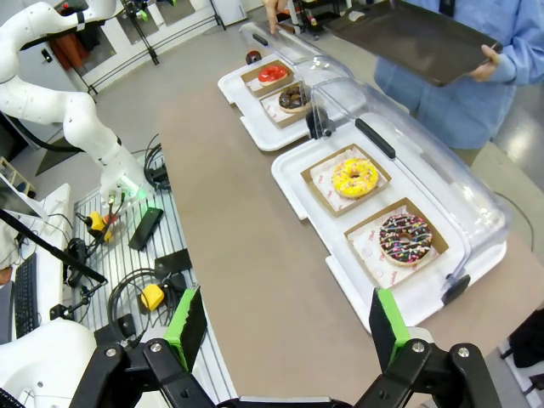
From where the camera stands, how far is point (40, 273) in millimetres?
867

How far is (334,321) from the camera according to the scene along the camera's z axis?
490 mm

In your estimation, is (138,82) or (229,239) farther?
(138,82)

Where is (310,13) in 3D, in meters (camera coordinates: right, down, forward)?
(0.368, -2.116, 2.826)

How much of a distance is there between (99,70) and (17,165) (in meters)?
1.953

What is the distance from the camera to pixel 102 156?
0.870 metres

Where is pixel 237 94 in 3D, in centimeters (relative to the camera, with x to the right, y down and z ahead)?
(-12.2, -36.6, 92.2)

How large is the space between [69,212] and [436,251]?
125.9 cm

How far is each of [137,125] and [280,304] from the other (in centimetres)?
269.0

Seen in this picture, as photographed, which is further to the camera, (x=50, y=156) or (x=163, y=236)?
(x=50, y=156)

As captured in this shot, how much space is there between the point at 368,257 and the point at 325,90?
31.5 centimetres

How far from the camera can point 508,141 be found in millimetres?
1596

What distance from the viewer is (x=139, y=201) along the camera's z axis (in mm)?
996

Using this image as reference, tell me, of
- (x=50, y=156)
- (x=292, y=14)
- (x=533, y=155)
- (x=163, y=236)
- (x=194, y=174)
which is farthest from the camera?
(x=50, y=156)

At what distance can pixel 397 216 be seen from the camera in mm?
526

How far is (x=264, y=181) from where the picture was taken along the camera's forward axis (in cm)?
70.1

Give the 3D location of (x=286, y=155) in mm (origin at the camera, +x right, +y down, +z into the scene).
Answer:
(22, -125, 695)

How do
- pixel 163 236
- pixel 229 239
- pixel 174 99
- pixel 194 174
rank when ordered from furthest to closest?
1. pixel 174 99
2. pixel 163 236
3. pixel 194 174
4. pixel 229 239

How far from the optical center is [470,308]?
43.0 centimetres

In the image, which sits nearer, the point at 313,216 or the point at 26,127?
the point at 313,216

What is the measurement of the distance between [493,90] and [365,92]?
305mm

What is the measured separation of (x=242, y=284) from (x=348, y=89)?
0.415 metres

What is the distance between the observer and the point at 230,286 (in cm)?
57.8
